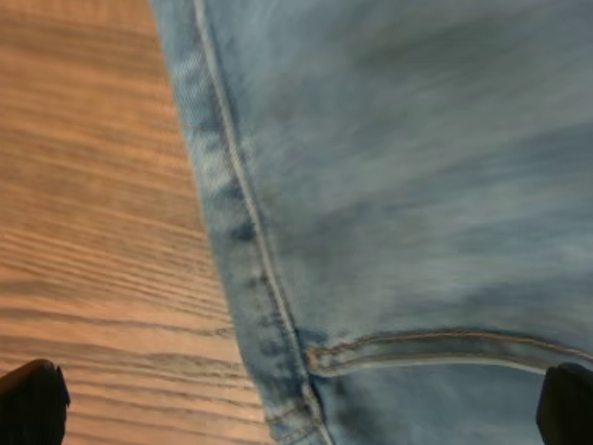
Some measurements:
<question>Please report the distance between the lens and pixel (x=450, y=349). Use meters.</question>
<answer>About 0.167 m</answer>
<question>I'd like the distance from the camera to pixel (x=461, y=7). Use meters.</question>
<answer>About 0.134 m</answer>
<question>By what amount is pixel (x=24, y=304) deeper than pixel (x=106, y=38) in meters?</question>
<answer>About 0.037 m</answer>
